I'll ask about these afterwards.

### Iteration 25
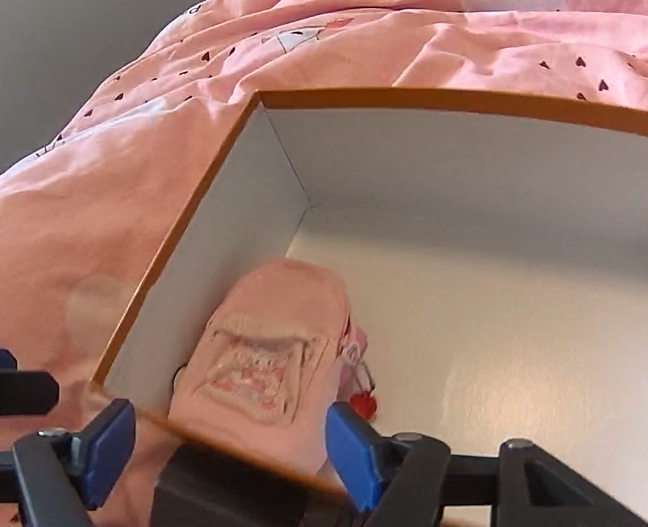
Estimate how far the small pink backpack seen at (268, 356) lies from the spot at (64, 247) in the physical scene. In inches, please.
6.2in.

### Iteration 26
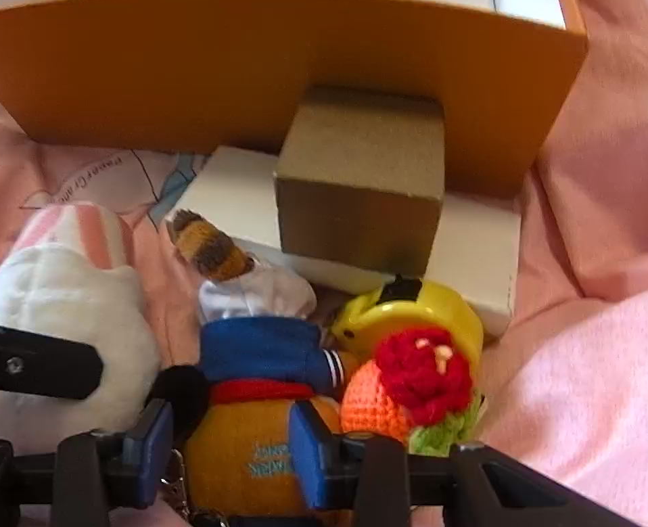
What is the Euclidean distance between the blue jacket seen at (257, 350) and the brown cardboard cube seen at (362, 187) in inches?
2.7in.

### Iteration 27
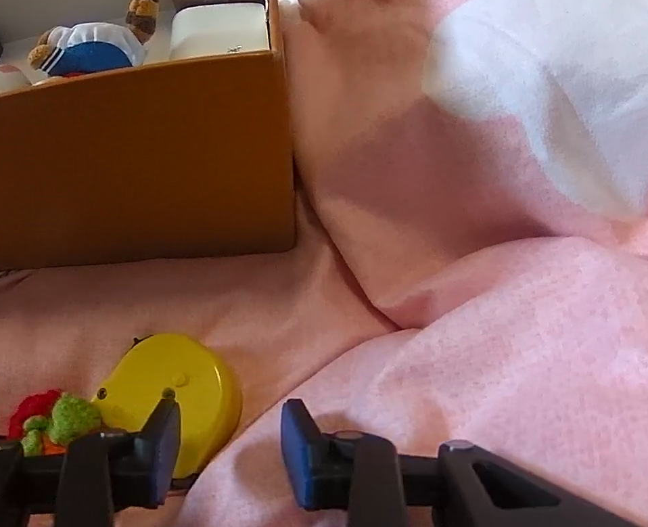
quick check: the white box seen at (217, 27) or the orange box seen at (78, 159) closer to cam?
The orange box.
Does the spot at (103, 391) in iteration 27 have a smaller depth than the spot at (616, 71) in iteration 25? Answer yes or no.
Yes.
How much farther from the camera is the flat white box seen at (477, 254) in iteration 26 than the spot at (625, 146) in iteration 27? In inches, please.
2.3in.
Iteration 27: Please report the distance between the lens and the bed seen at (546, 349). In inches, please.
5.0in.
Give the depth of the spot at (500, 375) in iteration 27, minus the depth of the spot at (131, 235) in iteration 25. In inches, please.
-8.1in.
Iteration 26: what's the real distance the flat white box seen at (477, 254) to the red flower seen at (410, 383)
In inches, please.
2.9in.
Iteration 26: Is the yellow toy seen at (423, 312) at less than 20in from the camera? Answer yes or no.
Yes.
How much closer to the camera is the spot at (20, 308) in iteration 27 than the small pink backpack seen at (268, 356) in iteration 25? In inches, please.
2.6in.
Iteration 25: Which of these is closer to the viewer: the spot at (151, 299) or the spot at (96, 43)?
The spot at (151, 299).
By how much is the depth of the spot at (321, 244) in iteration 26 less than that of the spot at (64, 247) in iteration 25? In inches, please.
4.5in.
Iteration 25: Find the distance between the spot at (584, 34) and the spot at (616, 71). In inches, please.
4.5in.
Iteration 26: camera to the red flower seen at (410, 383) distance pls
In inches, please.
6.1in.
